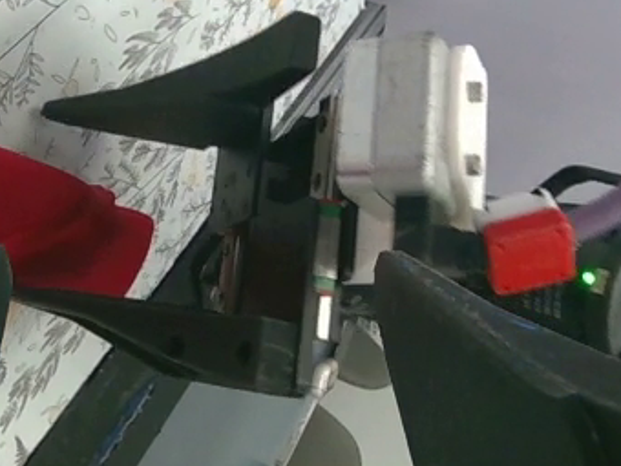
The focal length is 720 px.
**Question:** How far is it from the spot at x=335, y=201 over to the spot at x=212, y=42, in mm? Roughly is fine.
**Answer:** 221

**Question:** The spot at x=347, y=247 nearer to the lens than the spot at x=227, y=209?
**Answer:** Yes

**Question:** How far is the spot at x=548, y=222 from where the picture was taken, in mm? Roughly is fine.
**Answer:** 180

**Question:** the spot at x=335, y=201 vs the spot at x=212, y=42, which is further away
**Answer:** spot at x=212, y=42

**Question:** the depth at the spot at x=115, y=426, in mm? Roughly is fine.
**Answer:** 450

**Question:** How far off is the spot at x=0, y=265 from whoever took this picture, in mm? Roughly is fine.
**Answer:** 139

